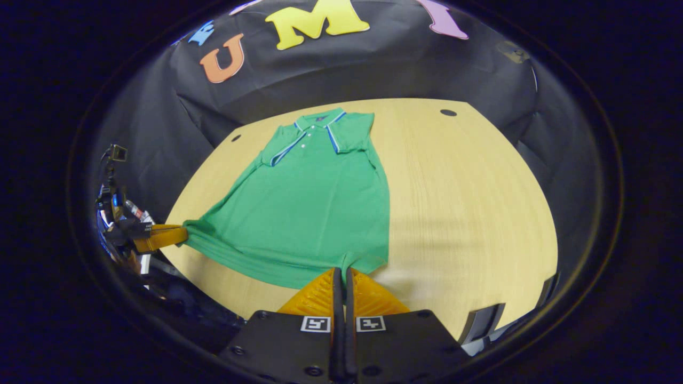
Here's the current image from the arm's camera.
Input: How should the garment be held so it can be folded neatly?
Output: Pinch the hem at both corners.
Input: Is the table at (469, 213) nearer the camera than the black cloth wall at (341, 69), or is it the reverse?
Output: the table
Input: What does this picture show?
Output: A green polo shirt is spread out on a pale wooden table, with gripper fingers at its lower edge and another gripper at its left corner.
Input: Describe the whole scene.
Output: A fisheye view shows a green short-sleeved polo shirt lying on a light wooden table, with yellow and black gripper fingers near its hem. Another yellow-tipped gripper is at the left corner of the shirt. Behind the table hangs dark cloth with large colourful letters on it.
